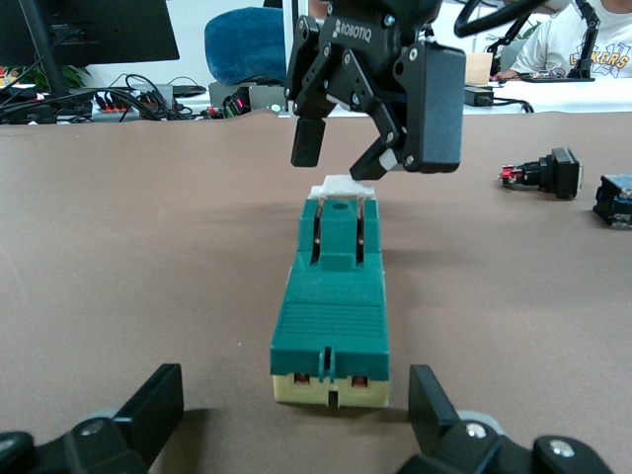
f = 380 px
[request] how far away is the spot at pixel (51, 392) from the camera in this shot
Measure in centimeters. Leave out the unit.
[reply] 16
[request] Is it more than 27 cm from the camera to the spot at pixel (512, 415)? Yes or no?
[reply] No.
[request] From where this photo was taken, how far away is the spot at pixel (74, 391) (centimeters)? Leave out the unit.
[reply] 16
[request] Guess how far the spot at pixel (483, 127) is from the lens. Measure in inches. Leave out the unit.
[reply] 24
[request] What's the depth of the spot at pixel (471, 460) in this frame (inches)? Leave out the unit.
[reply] 4
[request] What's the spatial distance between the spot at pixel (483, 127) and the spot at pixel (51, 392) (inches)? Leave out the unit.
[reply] 25
